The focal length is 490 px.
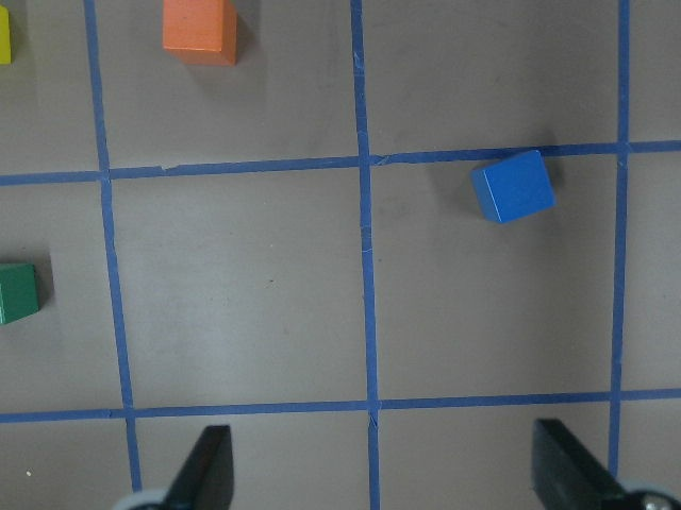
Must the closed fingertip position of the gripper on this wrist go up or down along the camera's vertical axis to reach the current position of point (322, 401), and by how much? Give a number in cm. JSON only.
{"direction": "down", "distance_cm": 8.9}

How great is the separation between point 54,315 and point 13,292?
0.048 m

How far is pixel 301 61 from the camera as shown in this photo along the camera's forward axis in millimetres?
448

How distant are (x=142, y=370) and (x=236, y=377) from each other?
95mm

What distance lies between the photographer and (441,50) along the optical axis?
1.457 feet

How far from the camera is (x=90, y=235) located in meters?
0.473

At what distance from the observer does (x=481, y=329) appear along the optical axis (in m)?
0.477

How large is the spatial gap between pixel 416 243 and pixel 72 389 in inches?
14.70

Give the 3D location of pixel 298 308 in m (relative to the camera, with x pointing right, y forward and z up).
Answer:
(-0.047, 0.478, -0.056)

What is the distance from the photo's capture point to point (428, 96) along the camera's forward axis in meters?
0.450

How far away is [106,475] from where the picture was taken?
506 millimetres

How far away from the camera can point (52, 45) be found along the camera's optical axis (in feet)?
1.480

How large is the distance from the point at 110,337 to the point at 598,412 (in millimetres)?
489

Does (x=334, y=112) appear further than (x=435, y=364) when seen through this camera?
No

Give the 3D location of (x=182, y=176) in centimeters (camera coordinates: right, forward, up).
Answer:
(-15.5, 46.4, 7.1)

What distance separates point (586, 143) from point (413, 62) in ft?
0.578

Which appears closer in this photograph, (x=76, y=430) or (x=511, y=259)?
(x=511, y=259)

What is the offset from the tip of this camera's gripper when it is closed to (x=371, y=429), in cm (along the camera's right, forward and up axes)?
(1.4, 33.2, -11.8)

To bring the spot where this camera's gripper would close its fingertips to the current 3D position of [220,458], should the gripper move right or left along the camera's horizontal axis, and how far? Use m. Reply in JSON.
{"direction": "left", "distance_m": 0.045}

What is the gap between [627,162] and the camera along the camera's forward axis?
45.3 centimetres

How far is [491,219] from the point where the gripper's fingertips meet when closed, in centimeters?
31.8

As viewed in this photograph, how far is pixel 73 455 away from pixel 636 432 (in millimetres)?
570

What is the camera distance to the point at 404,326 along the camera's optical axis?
18.82 inches

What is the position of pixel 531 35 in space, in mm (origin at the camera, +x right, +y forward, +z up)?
(166, 441, 194)

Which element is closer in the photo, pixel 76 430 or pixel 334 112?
pixel 334 112
